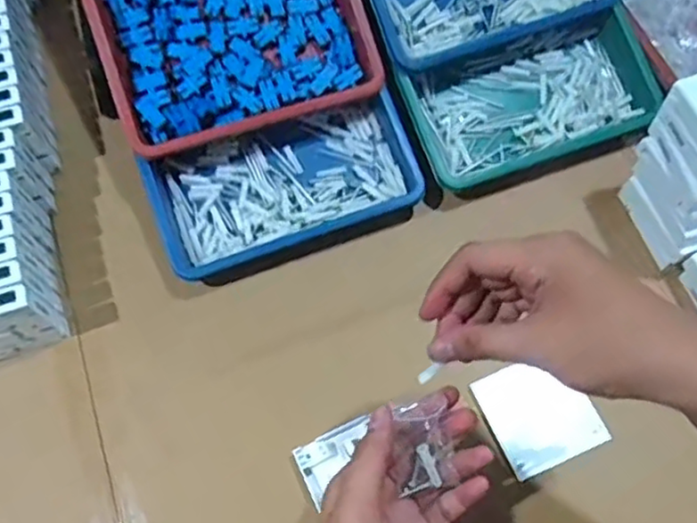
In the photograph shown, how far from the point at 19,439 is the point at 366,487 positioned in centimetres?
34.4

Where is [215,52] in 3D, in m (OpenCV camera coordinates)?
(-0.123, -0.193, 0.601)

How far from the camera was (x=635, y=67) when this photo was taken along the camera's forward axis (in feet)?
2.086

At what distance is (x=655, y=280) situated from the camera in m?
0.599

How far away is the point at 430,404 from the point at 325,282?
9.82 inches

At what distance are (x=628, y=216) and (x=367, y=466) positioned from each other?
387mm

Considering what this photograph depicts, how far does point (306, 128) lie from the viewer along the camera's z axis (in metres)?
0.628

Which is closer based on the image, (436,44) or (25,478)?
(25,478)

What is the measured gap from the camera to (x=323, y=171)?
0.621 metres

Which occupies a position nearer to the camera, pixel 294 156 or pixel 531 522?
pixel 531 522

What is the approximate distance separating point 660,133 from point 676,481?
11.10 inches

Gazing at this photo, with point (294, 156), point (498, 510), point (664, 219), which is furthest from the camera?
point (294, 156)

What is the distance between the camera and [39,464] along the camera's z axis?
53.9 centimetres

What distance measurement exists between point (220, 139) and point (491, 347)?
0.348 metres

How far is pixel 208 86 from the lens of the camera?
59.5cm

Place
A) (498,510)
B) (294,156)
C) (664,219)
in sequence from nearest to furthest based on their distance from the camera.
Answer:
(498,510)
(664,219)
(294,156)

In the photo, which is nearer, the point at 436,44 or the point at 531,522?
the point at 531,522

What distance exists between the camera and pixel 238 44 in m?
0.603

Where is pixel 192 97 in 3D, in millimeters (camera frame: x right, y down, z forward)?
(-141, -148, 589)

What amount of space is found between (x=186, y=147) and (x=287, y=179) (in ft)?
0.315

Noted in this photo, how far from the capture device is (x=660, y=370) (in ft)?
1.045

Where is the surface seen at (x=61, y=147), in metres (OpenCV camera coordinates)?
(-0.285, -0.113, 0.648)

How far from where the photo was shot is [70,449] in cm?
54.2
